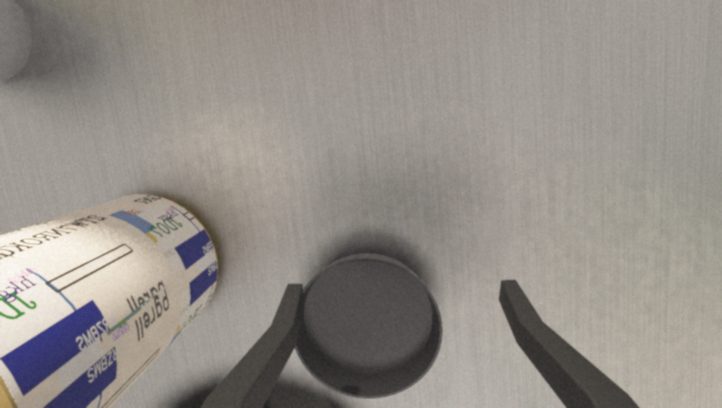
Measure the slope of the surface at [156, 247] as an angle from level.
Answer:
Around 90°.
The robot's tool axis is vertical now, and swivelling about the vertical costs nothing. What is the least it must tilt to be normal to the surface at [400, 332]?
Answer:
Around 0°.
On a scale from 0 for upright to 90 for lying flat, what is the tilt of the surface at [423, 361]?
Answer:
Around 10°.
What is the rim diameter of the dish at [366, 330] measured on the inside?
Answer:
Around 2.5 inches.
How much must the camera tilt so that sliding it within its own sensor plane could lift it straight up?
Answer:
Around 78°.
